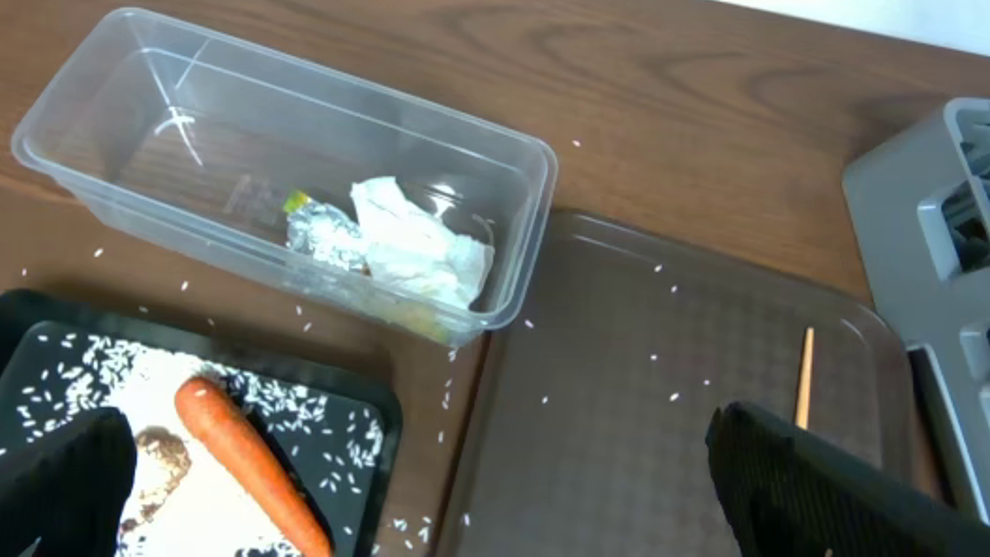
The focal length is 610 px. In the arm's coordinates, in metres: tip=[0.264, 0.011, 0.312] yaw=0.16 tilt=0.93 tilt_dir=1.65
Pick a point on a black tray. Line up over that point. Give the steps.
Black tray: at (10, 347)
Where the gripper would land: (363, 505)
Offset right in the picture: about -0.235 m
Offset up in the picture: about 0.088 m
Picture right, in the arm's axes = (cos(yaw), sin(yaw)) = (cos(0.16), sin(0.16)) = (0.987, 0.159)
Picture up, in the arm's axes = (-sin(yaw), cos(yaw)) = (-0.159, 0.987)
Move = offset right * picture right + offset up * picture up = -0.235 * (0.987, 0.159) + 0.088 * (-0.159, 0.987) = (-0.246, 0.049) m
Target = tip + move = (0.264, 0.011) + (-0.246, 0.049) = (0.018, 0.060) m
Distance to move = sqrt((-0.246)^2 + 0.049^2) = 0.251 m
Lined up before moving (within 0.02 m)? 0.251 >= 0.02, so no
